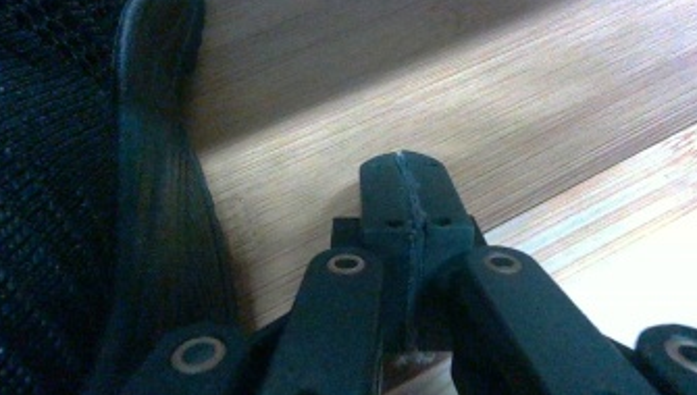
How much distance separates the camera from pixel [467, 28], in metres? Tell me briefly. Looking through the camera, pixel [467, 28] is about 0.145 metres away.
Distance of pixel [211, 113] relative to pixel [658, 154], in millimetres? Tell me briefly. Measured point to point, pixel [658, 154] and pixel [211, 113] are 125 millimetres apart.
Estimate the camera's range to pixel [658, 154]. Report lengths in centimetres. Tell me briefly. The distance from the camera to pixel [658, 154] is 11.4 centimetres.
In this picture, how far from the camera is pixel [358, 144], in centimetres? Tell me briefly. In this image, the depth of pixel [358, 144] is roughly 12.6 centimetres.
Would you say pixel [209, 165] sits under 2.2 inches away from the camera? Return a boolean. false
